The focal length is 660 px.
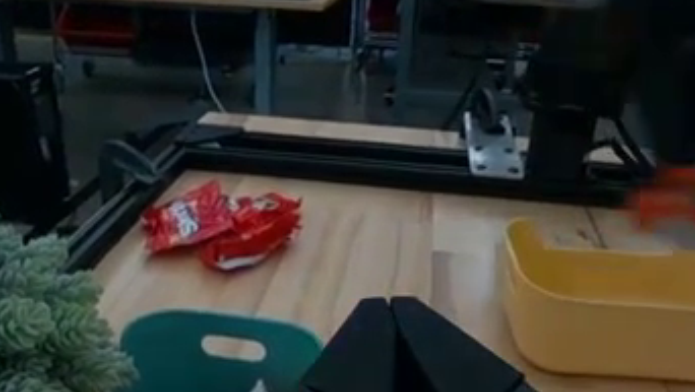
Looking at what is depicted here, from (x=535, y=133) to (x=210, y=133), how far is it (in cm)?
33.3

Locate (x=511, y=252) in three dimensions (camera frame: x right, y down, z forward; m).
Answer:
(0.100, 0.035, 0.407)

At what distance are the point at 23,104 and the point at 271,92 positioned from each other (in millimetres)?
976

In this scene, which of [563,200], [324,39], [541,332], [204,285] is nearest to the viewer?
[541,332]

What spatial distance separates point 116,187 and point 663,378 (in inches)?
18.24

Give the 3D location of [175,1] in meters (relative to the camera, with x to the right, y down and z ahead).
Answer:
(-0.583, -0.659, 2.219)

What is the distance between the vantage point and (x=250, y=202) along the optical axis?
556mm

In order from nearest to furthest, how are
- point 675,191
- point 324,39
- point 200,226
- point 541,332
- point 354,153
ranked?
1. point 675,191
2. point 541,332
3. point 200,226
4. point 354,153
5. point 324,39

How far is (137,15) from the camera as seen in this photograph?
2.87 m

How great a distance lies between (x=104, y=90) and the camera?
3.52m

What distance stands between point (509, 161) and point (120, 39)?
312.9 centimetres

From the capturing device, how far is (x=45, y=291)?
260 millimetres

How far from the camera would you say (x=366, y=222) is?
57.1cm

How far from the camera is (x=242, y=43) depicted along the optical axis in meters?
2.83

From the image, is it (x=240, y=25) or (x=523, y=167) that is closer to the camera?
(x=523, y=167)

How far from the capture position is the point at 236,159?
2.148ft

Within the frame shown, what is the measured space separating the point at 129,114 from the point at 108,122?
0.13 m

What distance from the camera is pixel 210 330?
33.7 cm

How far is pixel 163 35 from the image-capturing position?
2846mm

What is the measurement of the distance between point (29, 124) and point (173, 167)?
1.81 meters

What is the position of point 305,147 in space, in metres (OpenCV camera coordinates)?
(-0.044, -0.050, 0.688)

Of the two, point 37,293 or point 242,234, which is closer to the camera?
point 37,293

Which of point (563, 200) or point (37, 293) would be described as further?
point (563, 200)
